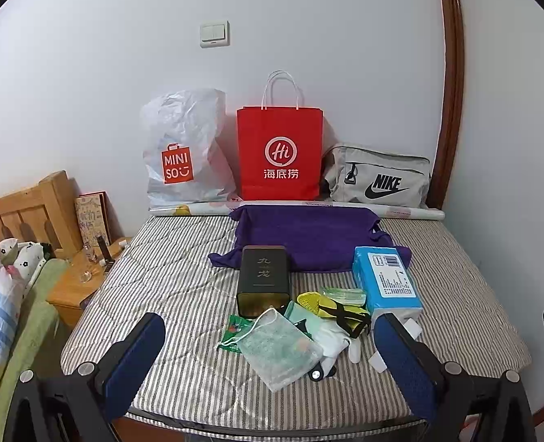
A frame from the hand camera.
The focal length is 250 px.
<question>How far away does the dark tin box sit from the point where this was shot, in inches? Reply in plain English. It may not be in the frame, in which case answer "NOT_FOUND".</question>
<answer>Estimated at 14.7 in.</answer>
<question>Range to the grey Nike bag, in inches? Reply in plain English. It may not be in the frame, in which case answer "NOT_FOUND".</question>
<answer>Roughly 26.5 in from the viewpoint.</answer>
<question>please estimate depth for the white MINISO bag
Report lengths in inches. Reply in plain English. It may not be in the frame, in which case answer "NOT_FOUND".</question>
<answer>23.6 in or so.</answer>
